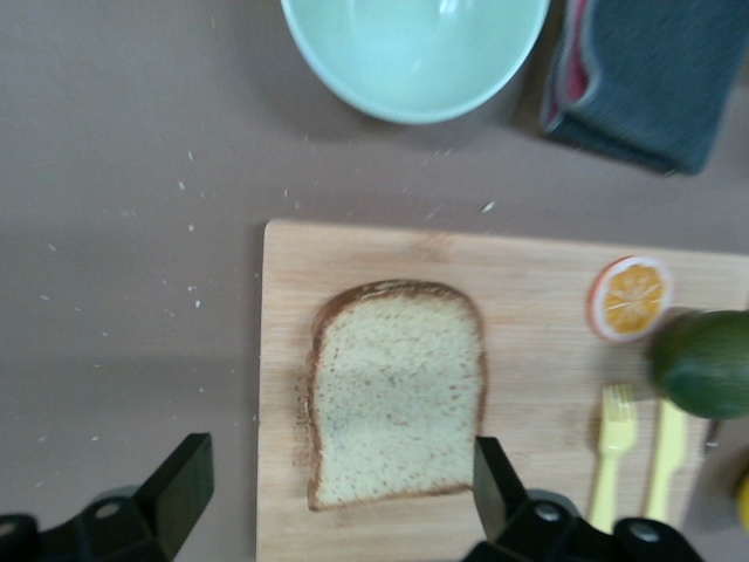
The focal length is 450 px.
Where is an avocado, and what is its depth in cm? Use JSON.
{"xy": [698, 354], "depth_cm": 26.3}
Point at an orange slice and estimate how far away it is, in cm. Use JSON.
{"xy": [630, 297], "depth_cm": 29.1}
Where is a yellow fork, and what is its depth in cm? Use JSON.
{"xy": [617, 438], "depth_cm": 31.0}
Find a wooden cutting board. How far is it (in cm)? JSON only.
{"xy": [550, 368], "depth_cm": 30.0}
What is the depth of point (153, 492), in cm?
11.5
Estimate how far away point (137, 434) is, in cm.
28.1
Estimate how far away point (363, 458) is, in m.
0.288
